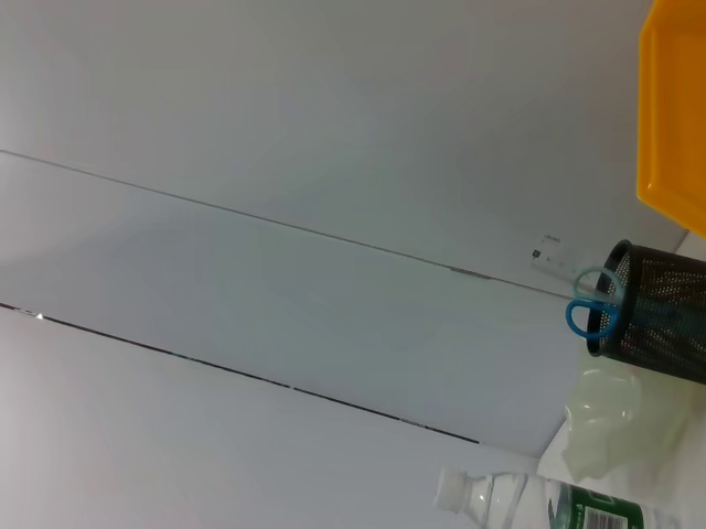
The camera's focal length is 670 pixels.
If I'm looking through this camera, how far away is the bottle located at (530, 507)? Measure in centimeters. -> 50.3
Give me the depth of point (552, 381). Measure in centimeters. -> 89.3
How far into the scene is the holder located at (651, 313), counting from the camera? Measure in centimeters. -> 42.2
